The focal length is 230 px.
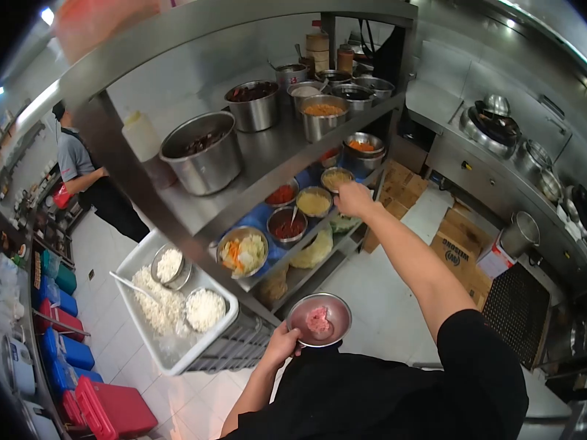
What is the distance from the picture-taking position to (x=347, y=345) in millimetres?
1090

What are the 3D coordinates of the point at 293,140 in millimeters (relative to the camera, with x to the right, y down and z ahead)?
(-2, -265, 717)

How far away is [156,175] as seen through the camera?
479mm

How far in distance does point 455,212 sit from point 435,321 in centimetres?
178.6

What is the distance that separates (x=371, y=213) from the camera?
472 millimetres

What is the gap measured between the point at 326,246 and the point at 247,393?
692 mm

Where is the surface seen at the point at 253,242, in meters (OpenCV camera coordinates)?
(-0.126, 0.068, 0.699)

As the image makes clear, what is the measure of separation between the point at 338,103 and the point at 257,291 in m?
0.74

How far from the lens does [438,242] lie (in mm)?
1433

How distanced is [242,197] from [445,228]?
1.66 m

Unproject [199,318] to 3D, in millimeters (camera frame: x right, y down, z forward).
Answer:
(-311, 314, 640)

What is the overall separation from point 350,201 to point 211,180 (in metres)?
0.32

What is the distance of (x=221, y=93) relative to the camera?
57.8 centimetres

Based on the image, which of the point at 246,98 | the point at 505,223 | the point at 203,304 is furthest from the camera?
the point at 505,223

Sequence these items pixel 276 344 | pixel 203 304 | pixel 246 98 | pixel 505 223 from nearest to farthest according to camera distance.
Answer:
1. pixel 276 344
2. pixel 246 98
3. pixel 203 304
4. pixel 505 223

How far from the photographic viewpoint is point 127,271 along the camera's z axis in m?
0.68

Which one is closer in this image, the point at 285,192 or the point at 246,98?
the point at 246,98

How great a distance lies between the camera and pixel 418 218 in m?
1.58

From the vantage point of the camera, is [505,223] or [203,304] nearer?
[203,304]

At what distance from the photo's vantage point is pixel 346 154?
820 millimetres

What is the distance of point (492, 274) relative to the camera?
1.13 metres

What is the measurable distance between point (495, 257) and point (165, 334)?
6.290 feet
